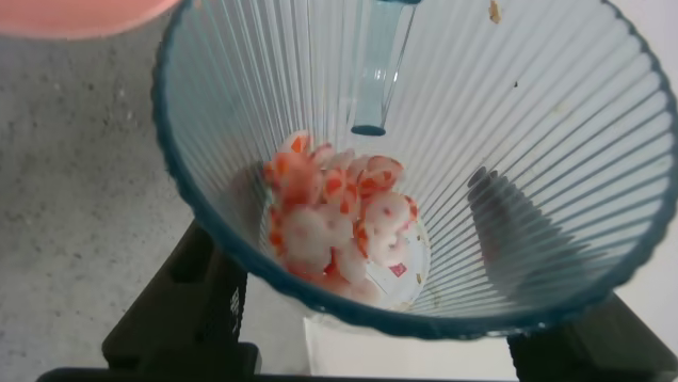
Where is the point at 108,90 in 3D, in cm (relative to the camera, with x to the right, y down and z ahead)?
(-12.6, -5.5, 18.8)

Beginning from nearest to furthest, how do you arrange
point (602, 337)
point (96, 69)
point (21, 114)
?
point (602, 337), point (21, 114), point (96, 69)

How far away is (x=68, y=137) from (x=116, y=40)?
2.25 inches

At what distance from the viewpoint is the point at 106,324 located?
0.755 feet

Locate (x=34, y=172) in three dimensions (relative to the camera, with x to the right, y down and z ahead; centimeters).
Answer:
(-14.8, -0.9, 16.7)

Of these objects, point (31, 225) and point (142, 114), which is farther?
point (142, 114)

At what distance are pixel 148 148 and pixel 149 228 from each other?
0.058 m

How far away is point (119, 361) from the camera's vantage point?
2.43 inches

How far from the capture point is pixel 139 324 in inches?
2.66

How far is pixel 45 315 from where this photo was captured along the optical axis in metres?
0.191

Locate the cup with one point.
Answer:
(511, 138)

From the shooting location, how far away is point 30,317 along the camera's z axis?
0.184 metres

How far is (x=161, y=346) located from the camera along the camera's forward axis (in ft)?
0.209

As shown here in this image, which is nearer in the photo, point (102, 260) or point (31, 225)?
point (31, 225)

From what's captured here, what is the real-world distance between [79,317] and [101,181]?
8.7 centimetres

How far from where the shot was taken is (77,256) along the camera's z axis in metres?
0.198

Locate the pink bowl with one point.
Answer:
(73, 15)

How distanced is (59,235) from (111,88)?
3.35 inches

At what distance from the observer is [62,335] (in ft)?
0.668
